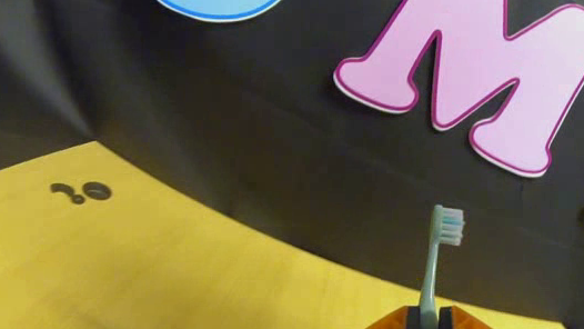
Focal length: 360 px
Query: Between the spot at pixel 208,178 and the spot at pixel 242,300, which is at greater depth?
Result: the spot at pixel 208,178
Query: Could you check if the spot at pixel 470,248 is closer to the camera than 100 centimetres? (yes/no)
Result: yes
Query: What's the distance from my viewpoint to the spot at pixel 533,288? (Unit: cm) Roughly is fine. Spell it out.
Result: fifty-three centimetres
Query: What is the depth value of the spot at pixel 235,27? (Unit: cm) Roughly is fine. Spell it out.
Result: forty-seven centimetres
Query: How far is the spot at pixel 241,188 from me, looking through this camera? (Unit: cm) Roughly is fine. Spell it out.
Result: sixty-one centimetres
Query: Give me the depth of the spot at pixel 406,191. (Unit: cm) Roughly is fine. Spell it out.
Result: fifty-two centimetres
